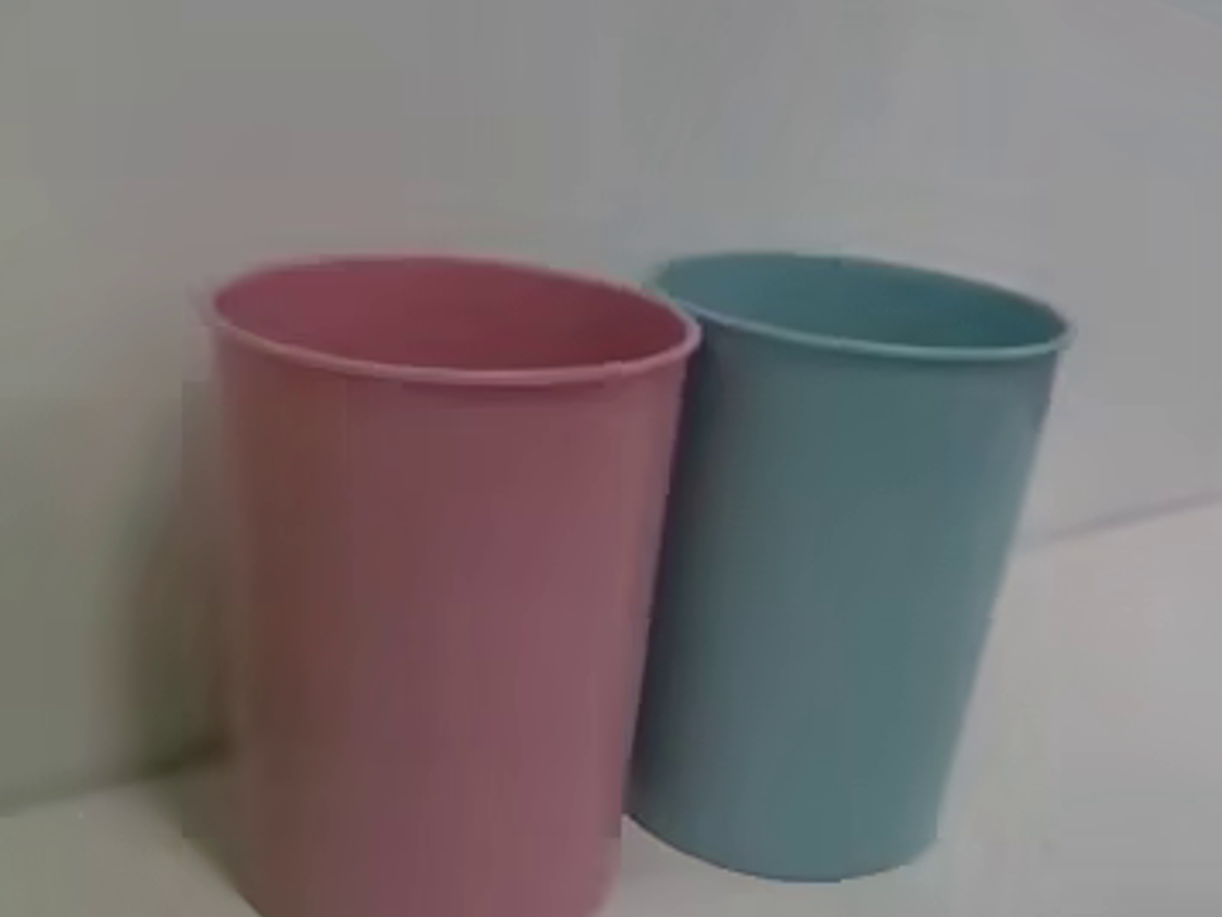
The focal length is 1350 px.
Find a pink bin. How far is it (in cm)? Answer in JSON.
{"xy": [444, 544], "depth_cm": 40.6}
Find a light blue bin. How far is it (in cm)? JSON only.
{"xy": [849, 492], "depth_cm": 47.4}
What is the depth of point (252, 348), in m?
0.40
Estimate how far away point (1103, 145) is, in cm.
74.6
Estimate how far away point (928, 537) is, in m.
0.49
